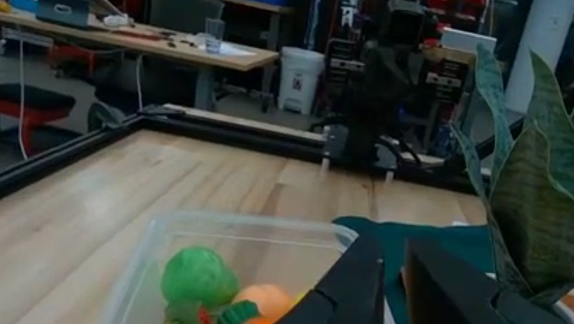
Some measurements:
If you stretched a string from the spot at column 137, row 82 straight to the spot at column 472, row 6, how long would it be? Use millimeters. Leave out the unit.

2910

depth check: the spot at column 137, row 82 vs the spot at column 147, row 149, which is farther

spot at column 137, row 82

Who is nearer to the camera, the spot at column 277, row 12 or the spot at column 174, row 166?

spot at column 174, row 166

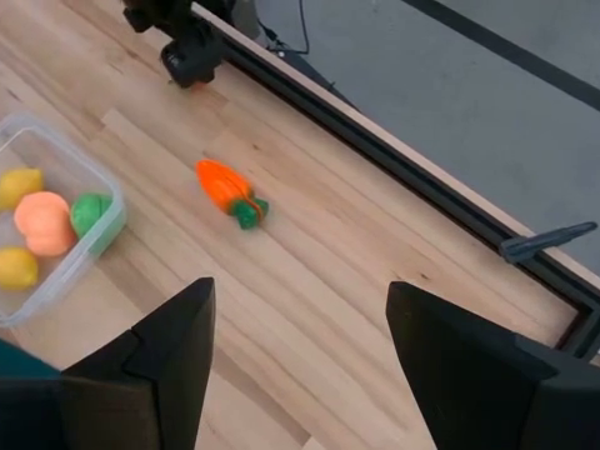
If you stretched a string from the spot at column 320, row 391 straight to the spot at column 536, row 34, how long would it be? Use millimeters. Leave out the unit.

1586

depth check: the spot at column 320, row 391 vs the spot at column 193, row 143, which is farther

spot at column 193, row 143

Who is nearer to the camera, the spot at column 536, row 34 or the spot at column 215, row 43?

spot at column 215, row 43

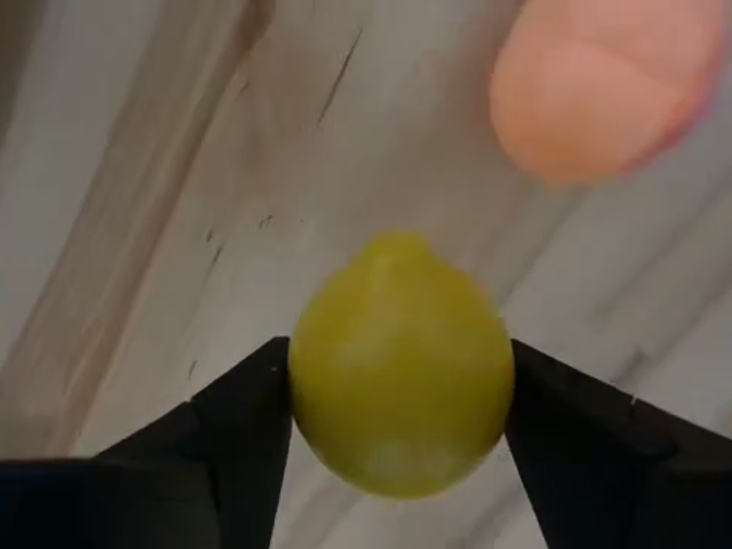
If you stretched a string from the spot at column 630, row 44 straight to the spot at column 128, row 44, how long would it be? Use millimeters. Leave out the unit.

126

depth check: the spot at column 430, row 362 vs the spot at column 337, row 170, which is farther

spot at column 337, row 170

Who is nearer to the camera, the spot at column 209, row 508 or the spot at column 368, row 514?

spot at column 209, row 508

